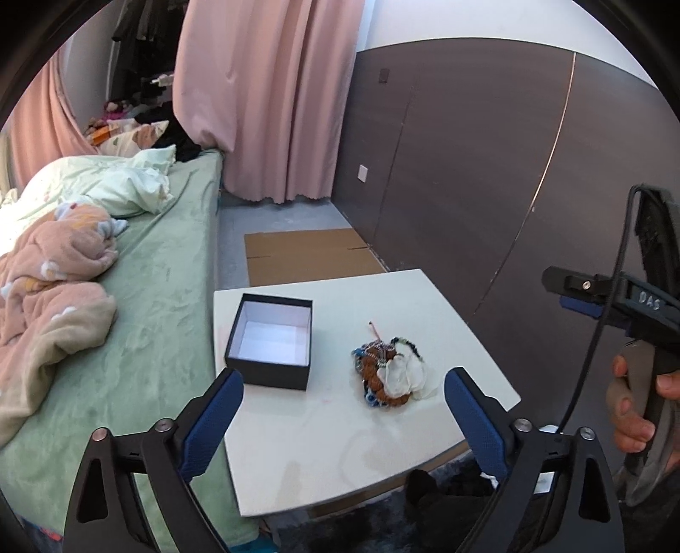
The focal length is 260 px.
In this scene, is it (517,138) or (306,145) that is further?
(306,145)

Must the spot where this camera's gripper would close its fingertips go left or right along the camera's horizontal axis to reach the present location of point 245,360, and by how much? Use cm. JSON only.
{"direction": "left", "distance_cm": 11.0}

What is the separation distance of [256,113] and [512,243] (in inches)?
57.67

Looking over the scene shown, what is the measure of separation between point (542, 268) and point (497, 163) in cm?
34.7

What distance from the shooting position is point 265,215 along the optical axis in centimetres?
159.3

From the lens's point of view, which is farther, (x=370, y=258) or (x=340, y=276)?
(x=370, y=258)

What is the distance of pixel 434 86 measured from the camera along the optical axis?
75.9 centimetres

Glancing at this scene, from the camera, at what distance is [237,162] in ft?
4.58

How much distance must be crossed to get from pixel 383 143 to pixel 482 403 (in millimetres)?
1375

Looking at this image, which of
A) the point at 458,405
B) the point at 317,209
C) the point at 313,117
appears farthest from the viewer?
the point at 317,209

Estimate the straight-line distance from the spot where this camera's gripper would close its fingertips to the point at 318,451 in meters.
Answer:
0.20

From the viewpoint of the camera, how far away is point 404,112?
0.97 m

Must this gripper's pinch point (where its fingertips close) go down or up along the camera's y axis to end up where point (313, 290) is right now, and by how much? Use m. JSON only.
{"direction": "up", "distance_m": 0.045}

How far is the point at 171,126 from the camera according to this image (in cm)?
103.3

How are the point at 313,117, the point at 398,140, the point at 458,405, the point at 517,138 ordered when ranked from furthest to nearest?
the point at 313,117
the point at 398,140
the point at 517,138
the point at 458,405

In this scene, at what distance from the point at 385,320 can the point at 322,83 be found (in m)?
1.54

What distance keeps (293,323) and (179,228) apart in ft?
1.47

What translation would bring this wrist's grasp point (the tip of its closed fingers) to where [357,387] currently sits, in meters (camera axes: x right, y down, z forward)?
(0.022, 0.091, 0.211)

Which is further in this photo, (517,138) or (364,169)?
(364,169)

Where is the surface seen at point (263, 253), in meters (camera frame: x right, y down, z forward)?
(-0.401, -0.217, 1.287)

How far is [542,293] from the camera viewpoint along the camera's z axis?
0.57 metres

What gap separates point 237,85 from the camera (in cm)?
104.3

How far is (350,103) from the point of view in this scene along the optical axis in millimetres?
1373

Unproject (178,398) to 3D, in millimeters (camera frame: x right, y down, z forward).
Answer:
(-213, 133, 273)

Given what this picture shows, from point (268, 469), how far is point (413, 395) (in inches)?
8.56

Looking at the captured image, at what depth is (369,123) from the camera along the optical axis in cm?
123.9

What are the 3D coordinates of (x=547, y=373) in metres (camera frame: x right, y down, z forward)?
(0.595, 0.226, 0.561)
